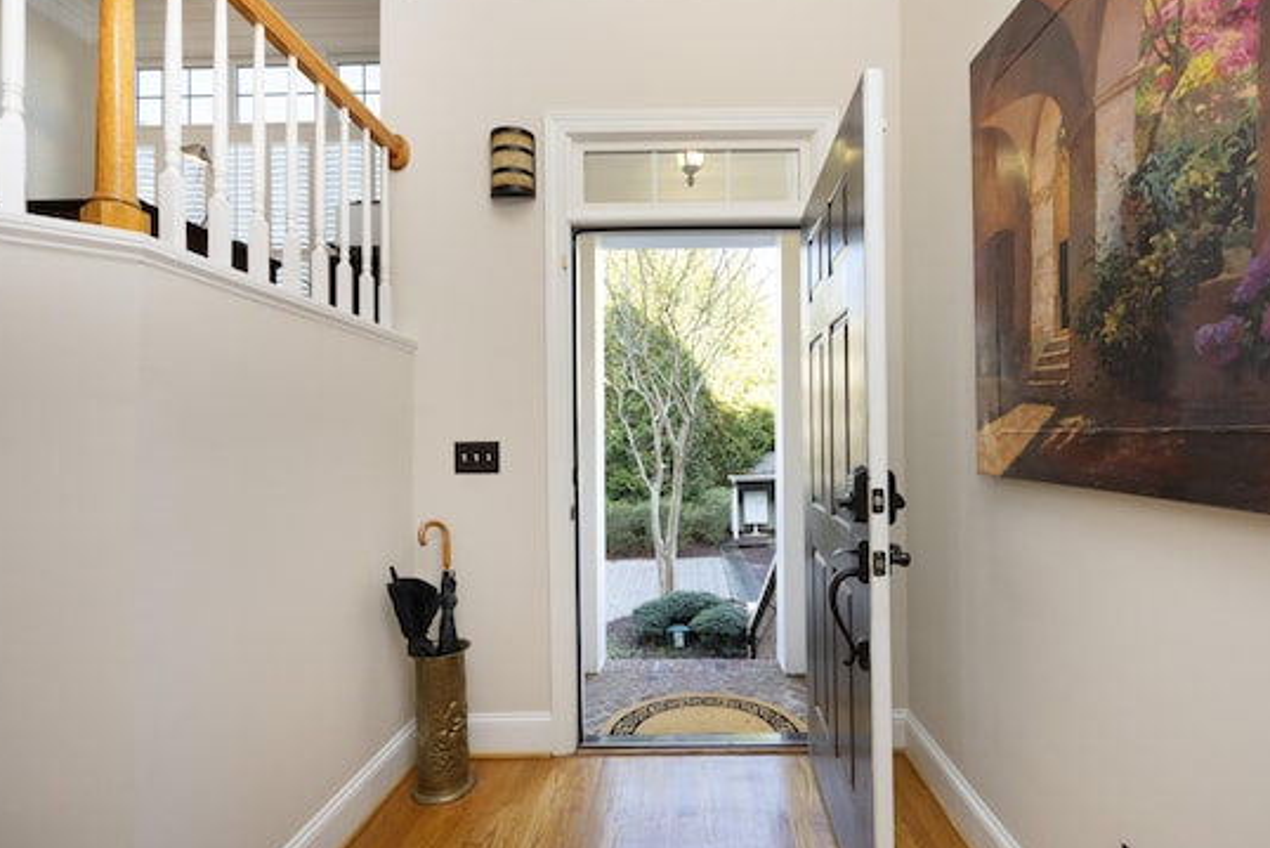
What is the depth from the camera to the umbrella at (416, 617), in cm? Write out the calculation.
Edges: (395, 568), (415, 656)
True span parallel to the image plane ≈ 29.7 cm
Span in pixels = √((415 - 395)² + (656 - 568)²) = 90 px
Focal length ≈ 640 px
Depth = focal length · true span / span in pixels = 640 · 29.7 / 90 = 211.2 cm
